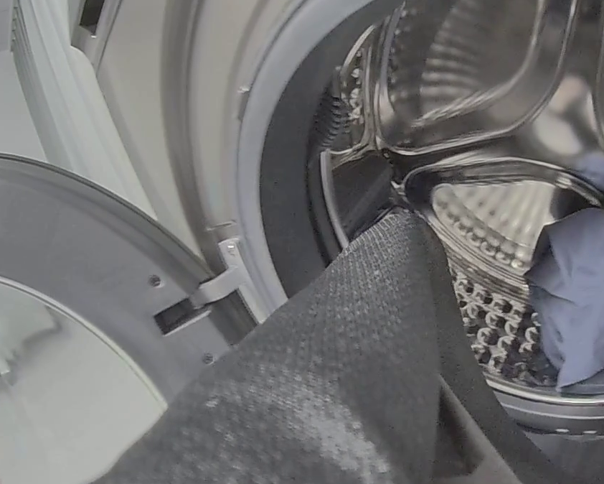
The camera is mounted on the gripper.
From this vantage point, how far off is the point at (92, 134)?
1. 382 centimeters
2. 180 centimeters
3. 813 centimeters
2.
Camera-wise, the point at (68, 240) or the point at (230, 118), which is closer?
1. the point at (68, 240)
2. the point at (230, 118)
2.
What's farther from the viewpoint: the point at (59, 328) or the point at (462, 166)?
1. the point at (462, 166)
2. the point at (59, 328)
1.
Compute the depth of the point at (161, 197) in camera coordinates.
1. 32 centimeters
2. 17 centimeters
1.
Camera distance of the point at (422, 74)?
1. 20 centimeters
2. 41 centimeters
2.
